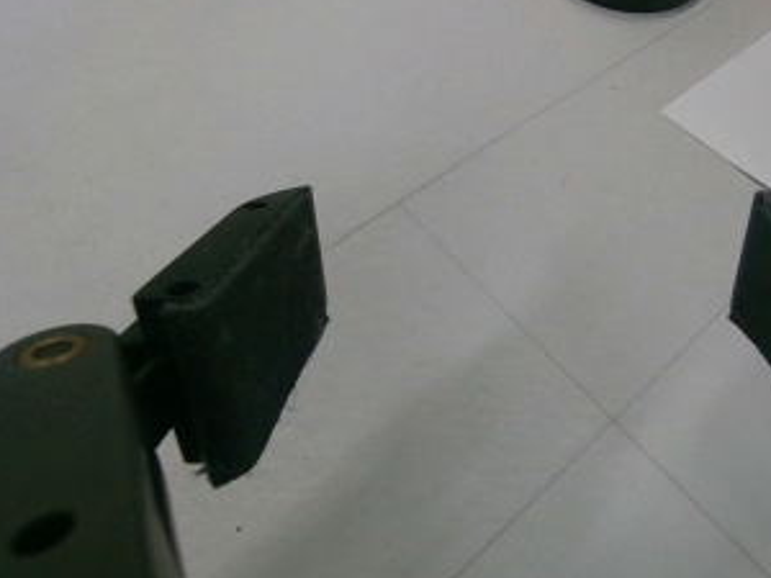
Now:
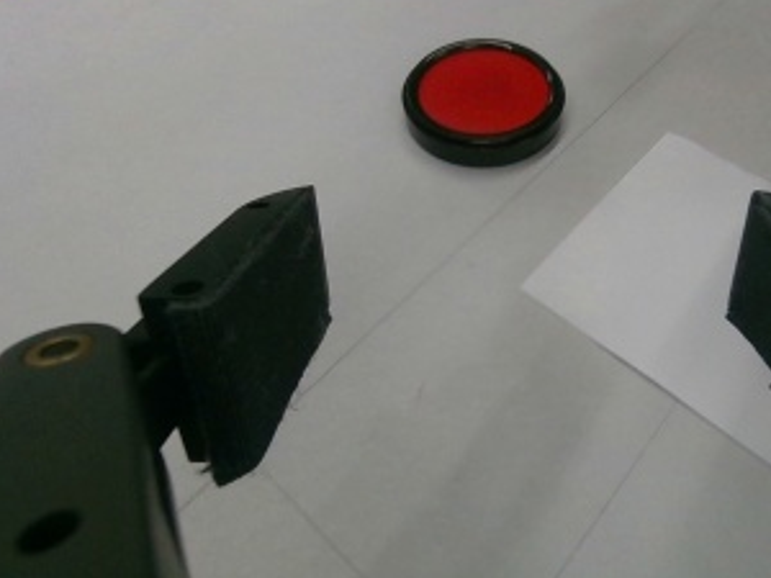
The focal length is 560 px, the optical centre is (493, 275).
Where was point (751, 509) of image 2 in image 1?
out of view
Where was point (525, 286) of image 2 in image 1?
[665, 112]
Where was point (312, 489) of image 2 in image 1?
[461, 242]
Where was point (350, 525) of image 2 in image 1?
[497, 275]
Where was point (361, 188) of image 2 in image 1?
[507, 13]
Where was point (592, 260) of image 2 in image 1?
[730, 100]
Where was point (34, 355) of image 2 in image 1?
on the gripper
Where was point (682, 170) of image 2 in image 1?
out of view
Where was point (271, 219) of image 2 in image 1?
on the gripper
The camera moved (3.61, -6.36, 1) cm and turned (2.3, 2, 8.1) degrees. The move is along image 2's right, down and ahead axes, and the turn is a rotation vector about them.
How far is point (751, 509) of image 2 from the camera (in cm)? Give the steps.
Match in image 1: out of view, so can't triangulate
Estimated depth ≈ 15.9 cm
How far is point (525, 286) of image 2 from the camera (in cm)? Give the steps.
Match in image 1: (665, 112)
Lens distortion: small
With the camera's turn undone = (665, 112) rotated by (-2.3, -2, -8.1) degrees = (620, 117)
Disparity in y = 117 − 286 = -169 px
Pixels from centre = 117 − 275 = -158 px
Depth = (focal length × move down − pixels from centre × move ahead) ÷ disparity = (560 × (-6.36) − (-158) × 1) ÷ (-169) = (-3561.6 − (-158)) ÷ (-169) = -3403.6 ÷ (-169) = 20.1 cm
